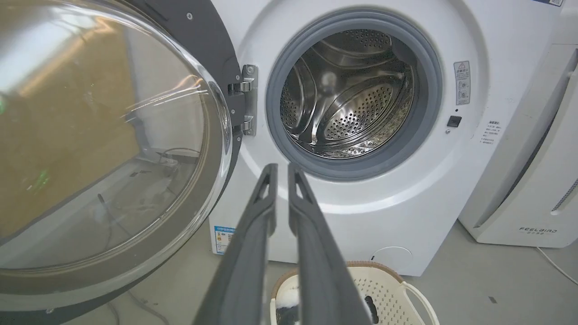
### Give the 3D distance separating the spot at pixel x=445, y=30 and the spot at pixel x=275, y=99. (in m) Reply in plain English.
From the spot at pixel x=445, y=30 to the spot at pixel x=275, y=99 it is 0.316m.

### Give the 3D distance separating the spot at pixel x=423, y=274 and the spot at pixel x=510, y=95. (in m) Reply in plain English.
From the spot at pixel x=423, y=274 to the spot at pixel x=510, y=95 it is 0.543m.

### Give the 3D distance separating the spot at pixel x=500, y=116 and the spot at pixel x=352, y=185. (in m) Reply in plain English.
From the spot at pixel x=500, y=116 to the spot at pixel x=352, y=185 it is 0.307m.

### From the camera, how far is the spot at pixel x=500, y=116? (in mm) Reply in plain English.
Relative to the camera, the spot at pixel x=500, y=116 sits at a depth of 393mm.

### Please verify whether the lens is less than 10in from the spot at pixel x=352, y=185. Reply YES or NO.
NO

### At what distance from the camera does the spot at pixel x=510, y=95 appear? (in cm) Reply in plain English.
The spot at pixel x=510, y=95 has a depth from the camera of 37.4cm.

